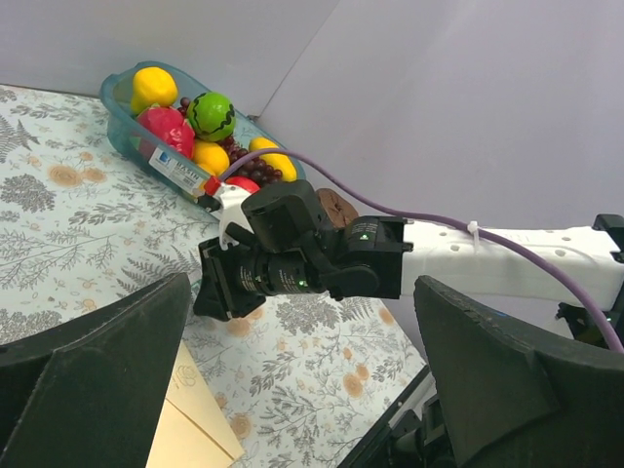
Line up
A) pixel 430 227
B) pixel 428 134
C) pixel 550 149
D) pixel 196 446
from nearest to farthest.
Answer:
pixel 430 227 → pixel 196 446 → pixel 550 149 → pixel 428 134

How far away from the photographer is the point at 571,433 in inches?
2.51

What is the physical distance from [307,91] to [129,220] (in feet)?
1.832

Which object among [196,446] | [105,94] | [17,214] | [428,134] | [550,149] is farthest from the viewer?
[428,134]

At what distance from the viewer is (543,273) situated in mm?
332

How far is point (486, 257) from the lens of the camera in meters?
0.336

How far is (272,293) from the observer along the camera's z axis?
0.429 metres

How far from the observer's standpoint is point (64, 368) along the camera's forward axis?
73 mm

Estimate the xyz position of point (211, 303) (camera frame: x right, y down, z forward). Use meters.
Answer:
(-0.119, 0.084, 0.487)

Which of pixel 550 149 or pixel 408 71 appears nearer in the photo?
pixel 550 149

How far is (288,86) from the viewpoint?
0.949 meters

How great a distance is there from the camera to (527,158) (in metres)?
0.658

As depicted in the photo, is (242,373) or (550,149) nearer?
(242,373)

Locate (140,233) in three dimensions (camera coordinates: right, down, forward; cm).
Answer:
(-23.4, -0.6, 54.5)

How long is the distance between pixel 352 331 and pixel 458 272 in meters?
0.383

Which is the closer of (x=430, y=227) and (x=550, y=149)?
(x=430, y=227)

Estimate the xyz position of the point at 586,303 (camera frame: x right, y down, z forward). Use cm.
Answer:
(23.7, 5.5, 31.7)

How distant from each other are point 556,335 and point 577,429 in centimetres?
3.1

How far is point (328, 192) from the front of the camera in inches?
28.14

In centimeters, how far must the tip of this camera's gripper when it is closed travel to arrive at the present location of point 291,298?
51.3

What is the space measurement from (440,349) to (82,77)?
2.418 feet

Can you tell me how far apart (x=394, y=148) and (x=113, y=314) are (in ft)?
2.531

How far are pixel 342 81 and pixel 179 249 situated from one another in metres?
0.539

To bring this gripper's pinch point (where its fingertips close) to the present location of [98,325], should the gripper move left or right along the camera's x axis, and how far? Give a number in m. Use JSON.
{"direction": "left", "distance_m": 0.048}

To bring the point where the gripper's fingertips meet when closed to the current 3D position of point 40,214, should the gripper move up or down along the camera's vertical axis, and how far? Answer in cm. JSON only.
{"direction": "up", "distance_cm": 4.6}

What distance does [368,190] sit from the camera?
0.852 meters

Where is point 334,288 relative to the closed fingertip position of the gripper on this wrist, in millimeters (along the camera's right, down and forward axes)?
(31, 31, 221)
